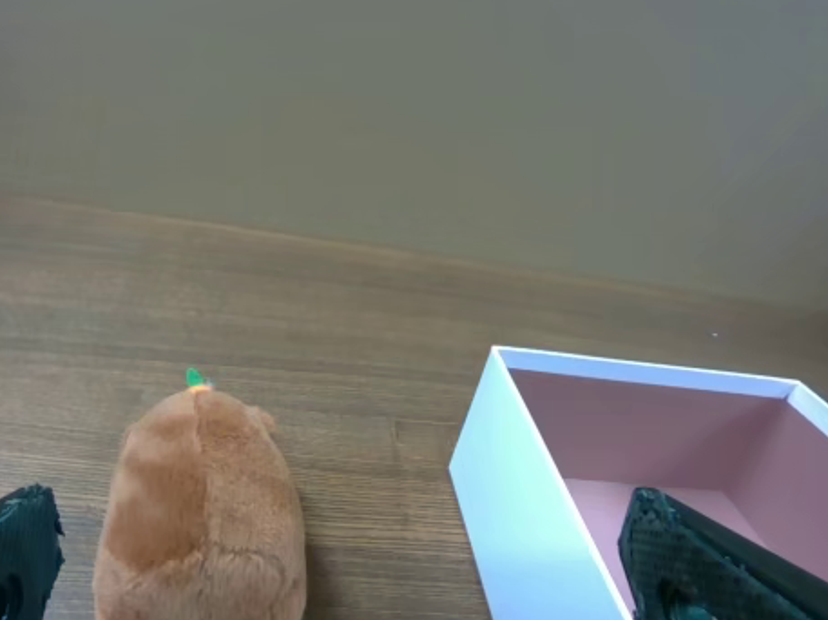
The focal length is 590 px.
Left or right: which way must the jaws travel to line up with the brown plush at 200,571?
left
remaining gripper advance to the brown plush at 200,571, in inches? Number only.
2.9
